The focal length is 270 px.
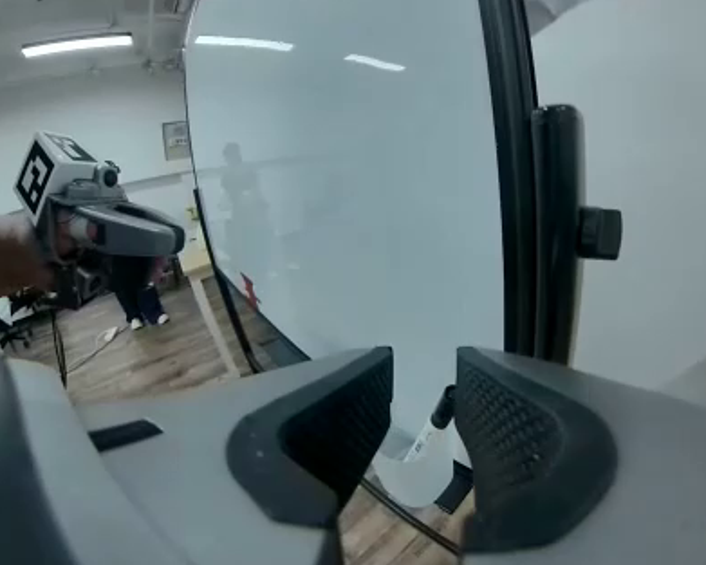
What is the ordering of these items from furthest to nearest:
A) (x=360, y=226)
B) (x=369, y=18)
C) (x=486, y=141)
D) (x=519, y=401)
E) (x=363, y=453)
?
(x=360, y=226) > (x=369, y=18) > (x=486, y=141) > (x=363, y=453) > (x=519, y=401)

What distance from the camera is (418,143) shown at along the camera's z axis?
5.98 inches

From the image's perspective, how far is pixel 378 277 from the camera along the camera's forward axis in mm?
240

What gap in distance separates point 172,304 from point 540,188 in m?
3.754

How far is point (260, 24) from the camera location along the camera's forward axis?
26.2cm

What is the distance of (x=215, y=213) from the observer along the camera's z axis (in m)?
0.810

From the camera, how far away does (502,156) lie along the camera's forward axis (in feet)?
0.357

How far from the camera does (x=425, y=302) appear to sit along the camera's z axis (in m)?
0.205

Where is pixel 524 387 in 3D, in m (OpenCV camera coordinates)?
(0.048, 0.033, 0.070)

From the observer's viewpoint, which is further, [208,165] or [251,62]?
[208,165]

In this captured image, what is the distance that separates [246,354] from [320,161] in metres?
1.270

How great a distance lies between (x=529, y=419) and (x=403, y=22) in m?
0.209

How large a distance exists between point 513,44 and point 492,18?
0.019 meters

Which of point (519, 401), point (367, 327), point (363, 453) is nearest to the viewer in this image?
point (519, 401)

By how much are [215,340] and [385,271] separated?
1.758 meters

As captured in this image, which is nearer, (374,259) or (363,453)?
(363,453)

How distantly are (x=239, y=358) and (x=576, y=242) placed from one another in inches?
88.55

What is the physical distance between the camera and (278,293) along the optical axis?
1.648 feet

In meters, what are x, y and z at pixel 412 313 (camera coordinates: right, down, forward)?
(0.048, 0.026, 0.222)

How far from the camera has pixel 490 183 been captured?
0.125m

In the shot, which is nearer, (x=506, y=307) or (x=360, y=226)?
(x=506, y=307)

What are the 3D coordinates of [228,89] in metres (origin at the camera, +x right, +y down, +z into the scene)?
(-0.251, -0.338, 0.422)

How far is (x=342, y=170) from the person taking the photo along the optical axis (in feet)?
0.739
